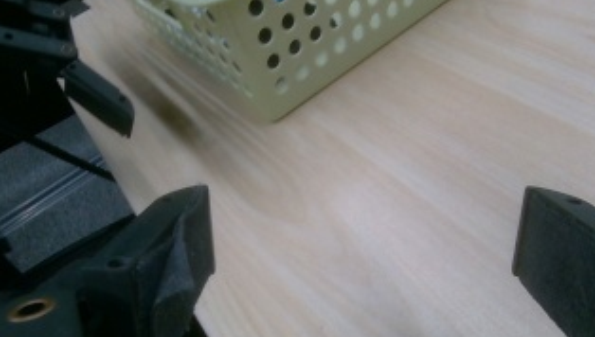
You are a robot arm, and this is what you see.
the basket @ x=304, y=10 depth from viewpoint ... 8.7 inches
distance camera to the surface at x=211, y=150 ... 9.8 inches
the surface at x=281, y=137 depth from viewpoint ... 9.5 inches
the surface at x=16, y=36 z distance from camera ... 8.1 inches
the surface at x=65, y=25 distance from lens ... 8.8 inches
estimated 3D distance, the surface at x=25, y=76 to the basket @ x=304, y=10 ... 5.6 inches
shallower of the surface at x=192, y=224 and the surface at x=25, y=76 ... the surface at x=192, y=224
